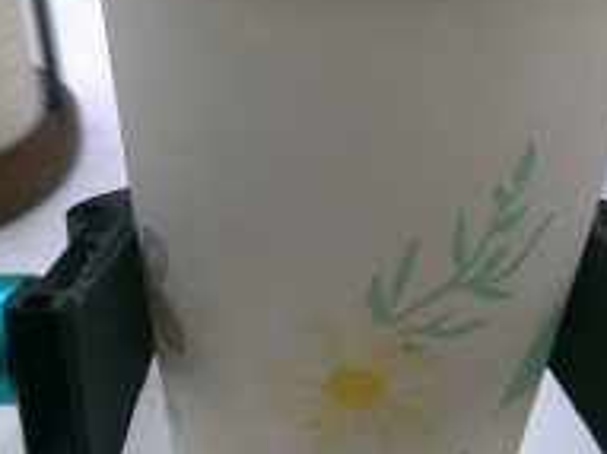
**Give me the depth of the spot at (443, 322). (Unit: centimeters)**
6.9 centimeters

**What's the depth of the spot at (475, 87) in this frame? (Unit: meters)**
0.058 meters

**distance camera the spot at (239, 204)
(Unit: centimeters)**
6.5 centimeters

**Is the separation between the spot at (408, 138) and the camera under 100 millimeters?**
Yes

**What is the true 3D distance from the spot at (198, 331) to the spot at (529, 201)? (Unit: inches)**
1.5 inches

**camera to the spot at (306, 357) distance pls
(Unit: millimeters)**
71 millimeters

